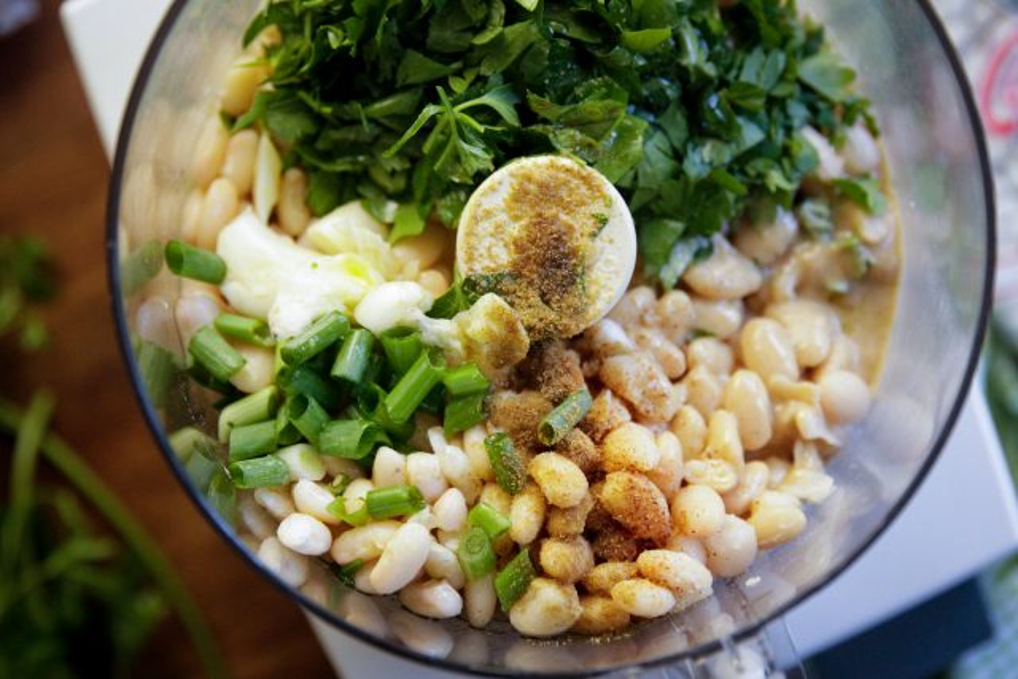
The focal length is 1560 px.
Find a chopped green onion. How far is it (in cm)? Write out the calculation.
Position in the image: (412, 388)
Opposite edges: (392, 417), (430, 356)
Span in the image = sqrt((430 - 392)^2 + (417 - 356)^2) = 72 px
Real span: about 1.5 cm
Depth = focal length * real span / span in the image = 1560 * 1.5 / 72 = 32.5 cm
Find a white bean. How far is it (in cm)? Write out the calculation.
Position in the image: (749, 407)
Opposite edges: (740, 371), (759, 447)
Span in the image = sqrt((759 - 740)^2 + (447 - 371)^2) = 78 px
Real span: about 1.8 cm
Depth = focal length * real span / span in the image = 1560 * 1.8 / 78 = 36.0 cm
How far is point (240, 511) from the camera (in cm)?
32.1
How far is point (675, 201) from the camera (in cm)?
35.0
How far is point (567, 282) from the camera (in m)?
0.334
